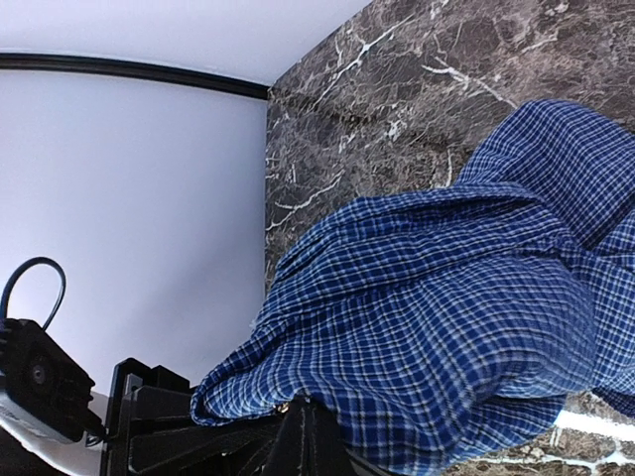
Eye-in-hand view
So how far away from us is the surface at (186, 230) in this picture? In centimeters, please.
68.5

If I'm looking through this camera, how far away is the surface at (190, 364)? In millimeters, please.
665

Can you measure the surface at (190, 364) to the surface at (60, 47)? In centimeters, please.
75.2

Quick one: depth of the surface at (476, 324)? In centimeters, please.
10.6

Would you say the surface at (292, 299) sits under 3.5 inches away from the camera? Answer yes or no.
no

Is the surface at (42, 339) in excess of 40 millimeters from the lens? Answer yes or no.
yes

